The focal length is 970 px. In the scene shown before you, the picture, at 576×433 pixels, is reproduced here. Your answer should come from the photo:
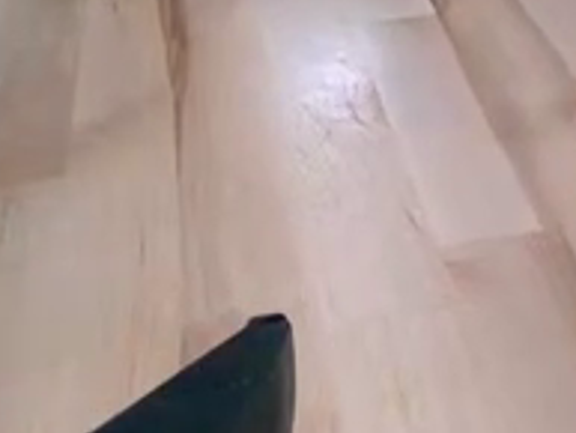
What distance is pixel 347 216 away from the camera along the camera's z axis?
1.225 ft

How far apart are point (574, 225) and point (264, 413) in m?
0.28

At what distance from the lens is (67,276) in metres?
0.36

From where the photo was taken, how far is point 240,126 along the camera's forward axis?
433 millimetres

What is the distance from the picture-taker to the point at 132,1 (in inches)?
21.91

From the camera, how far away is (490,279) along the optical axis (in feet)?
1.10

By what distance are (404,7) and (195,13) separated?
11.4 centimetres

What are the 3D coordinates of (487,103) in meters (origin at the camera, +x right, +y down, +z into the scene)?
(0.091, -0.051, 0.428)

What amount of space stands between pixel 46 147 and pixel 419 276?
0.19 meters

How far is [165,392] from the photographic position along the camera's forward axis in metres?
0.09

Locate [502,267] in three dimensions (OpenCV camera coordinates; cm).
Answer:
(7.7, 1.8, 33.8)

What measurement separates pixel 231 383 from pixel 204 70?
0.40 meters

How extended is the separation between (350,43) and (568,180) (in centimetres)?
15.5

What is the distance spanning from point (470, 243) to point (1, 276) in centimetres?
17.2

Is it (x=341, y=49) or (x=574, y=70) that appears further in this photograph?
(x=341, y=49)

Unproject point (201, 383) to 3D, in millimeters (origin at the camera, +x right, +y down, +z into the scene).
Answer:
(-8, 15, 88)

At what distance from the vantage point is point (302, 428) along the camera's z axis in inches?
11.51

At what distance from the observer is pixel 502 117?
417mm

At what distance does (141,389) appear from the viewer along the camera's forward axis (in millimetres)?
314
